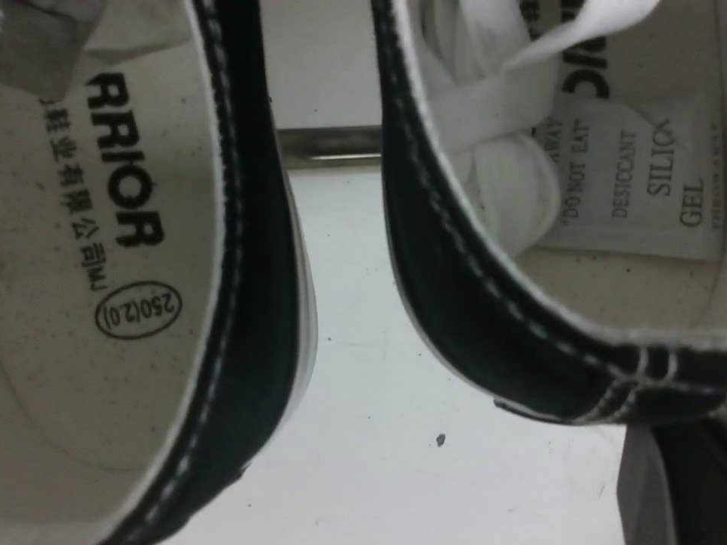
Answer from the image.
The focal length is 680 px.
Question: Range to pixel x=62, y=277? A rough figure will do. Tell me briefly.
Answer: Pixel x=62, y=277 sits about 135 millimetres away.

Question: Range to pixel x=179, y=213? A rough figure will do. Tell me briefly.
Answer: Pixel x=179, y=213 sits about 135 millimetres away.

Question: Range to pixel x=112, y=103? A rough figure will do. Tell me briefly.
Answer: Pixel x=112, y=103 sits about 135 millimetres away.

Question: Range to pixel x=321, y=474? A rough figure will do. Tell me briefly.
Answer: Pixel x=321, y=474 sits about 235 millimetres away.

